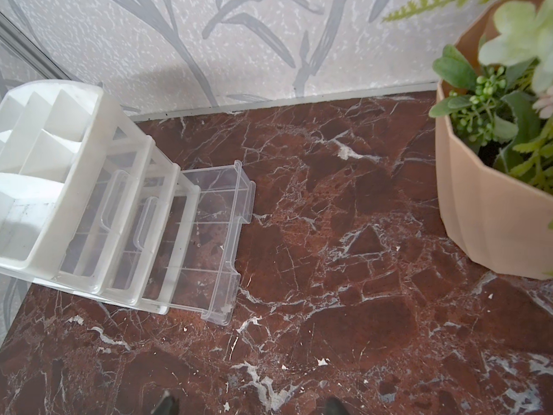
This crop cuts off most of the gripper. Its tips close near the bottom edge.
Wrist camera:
**For the TCP to reach the peach flower pot at [498, 214], what translation is needed in the TCP frame? (in cm) Round it. Say it as you would aloud.**
Right eighteen centimetres, up one centimetre, forward fourteen centimetres

